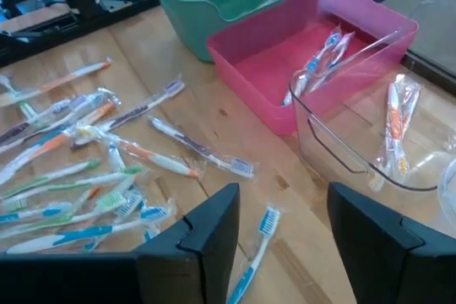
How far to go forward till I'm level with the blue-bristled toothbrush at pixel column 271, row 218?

I'd say 15 cm.

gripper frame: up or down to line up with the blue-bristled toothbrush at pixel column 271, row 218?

It's down.

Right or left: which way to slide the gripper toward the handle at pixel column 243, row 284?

Looks like left.

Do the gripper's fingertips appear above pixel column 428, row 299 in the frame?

Yes.

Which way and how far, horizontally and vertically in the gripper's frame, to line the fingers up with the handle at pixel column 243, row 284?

Shift 3 cm left and 16 cm down.

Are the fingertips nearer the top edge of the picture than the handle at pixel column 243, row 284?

Yes.

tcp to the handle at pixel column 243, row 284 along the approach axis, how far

11 cm ahead.

